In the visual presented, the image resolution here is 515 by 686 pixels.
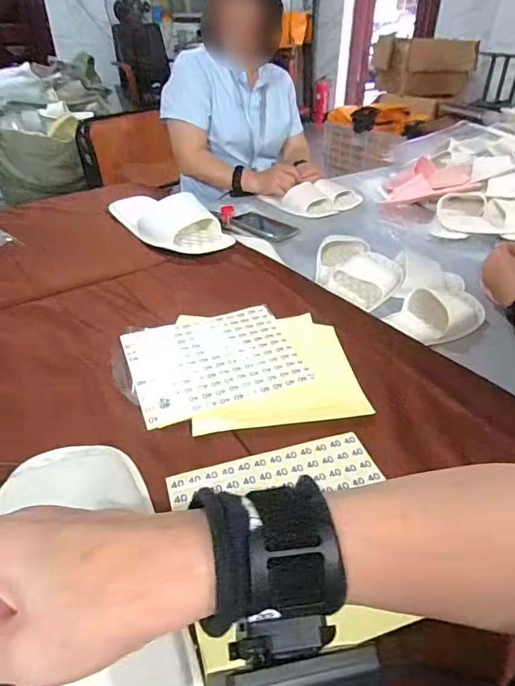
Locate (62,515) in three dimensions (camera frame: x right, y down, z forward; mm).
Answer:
(-82, 73, 194)

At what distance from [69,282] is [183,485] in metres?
0.400

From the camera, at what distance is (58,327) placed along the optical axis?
538mm

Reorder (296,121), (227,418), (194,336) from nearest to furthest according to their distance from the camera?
(227,418)
(194,336)
(296,121)

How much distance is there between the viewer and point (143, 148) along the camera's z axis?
1668 millimetres

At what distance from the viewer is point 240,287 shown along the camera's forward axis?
0.626 metres

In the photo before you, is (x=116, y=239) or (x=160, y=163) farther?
(x=160, y=163)

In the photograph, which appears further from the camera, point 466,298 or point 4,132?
point 4,132

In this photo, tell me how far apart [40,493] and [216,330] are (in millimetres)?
271

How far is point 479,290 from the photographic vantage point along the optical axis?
831 millimetres

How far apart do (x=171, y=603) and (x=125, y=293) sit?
486 mm

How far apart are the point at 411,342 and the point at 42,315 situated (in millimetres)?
442

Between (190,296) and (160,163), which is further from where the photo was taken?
(160,163)

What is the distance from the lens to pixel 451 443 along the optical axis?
15.76 inches

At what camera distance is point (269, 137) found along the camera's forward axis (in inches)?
52.63

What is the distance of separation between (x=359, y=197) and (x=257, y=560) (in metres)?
1.152

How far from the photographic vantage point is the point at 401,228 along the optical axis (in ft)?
3.398

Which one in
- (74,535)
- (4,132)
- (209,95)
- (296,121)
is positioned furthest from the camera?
(4,132)

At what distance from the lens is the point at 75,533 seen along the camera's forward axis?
18.4cm

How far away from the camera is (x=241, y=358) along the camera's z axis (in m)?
0.501

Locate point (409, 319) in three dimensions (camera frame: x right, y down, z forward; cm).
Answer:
(24.5, -3.8, 73.9)

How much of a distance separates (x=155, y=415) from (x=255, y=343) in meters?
0.148

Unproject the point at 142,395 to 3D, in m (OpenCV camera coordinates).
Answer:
(-0.112, 0.051, 0.447)
